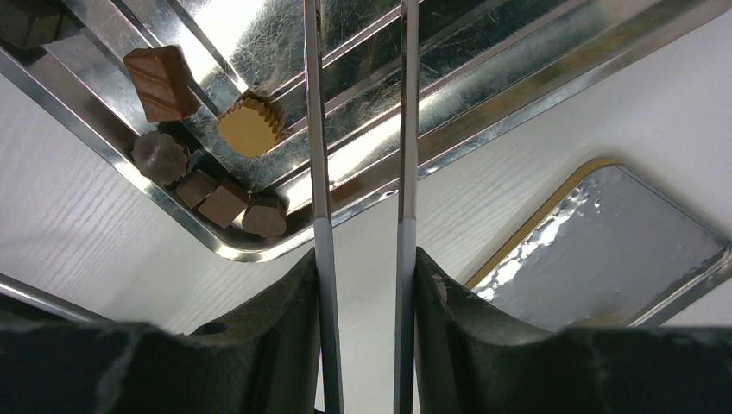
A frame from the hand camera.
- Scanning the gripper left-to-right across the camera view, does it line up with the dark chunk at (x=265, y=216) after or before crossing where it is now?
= before
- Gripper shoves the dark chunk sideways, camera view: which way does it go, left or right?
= left
